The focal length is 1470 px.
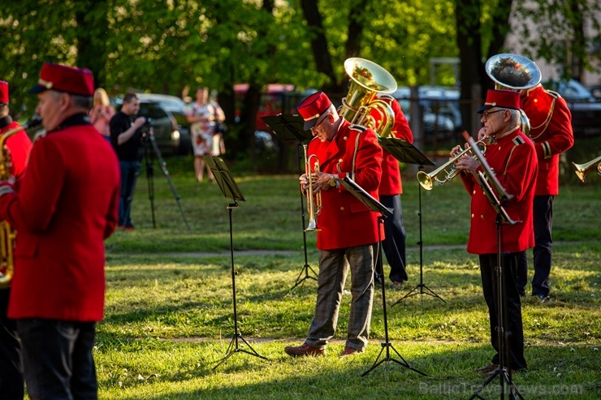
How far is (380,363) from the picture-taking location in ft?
35.1

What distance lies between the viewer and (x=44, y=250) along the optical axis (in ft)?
22.9

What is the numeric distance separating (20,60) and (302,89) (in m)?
8.45

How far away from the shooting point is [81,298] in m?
7.09

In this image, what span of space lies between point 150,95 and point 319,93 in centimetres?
4369

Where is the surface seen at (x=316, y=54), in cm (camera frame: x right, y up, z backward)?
(42, 381, -3854)

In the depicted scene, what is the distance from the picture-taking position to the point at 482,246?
10.3 meters

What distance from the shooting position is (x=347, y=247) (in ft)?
36.8

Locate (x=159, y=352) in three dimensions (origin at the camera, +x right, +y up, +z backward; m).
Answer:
(-1.13, -1.23, -11.84)

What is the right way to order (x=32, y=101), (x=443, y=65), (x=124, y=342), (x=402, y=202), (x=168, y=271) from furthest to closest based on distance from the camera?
(x=443, y=65), (x=32, y=101), (x=402, y=202), (x=168, y=271), (x=124, y=342)

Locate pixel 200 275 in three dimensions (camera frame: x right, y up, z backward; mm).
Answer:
(-1176, -885, -17233)

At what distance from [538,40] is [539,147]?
78.6 feet

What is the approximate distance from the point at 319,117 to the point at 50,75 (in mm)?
4140

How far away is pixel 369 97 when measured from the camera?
13535 mm

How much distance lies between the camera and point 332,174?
35.8 ft

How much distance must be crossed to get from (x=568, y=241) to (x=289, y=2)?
2973 cm

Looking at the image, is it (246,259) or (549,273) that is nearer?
(549,273)

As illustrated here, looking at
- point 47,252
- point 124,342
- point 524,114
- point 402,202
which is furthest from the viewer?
point 402,202

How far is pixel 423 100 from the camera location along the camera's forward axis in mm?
35390

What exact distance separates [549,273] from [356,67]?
9.87 feet

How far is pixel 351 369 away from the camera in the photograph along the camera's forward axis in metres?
10.8

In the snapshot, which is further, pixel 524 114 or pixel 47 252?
pixel 524 114

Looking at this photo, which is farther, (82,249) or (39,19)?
(39,19)
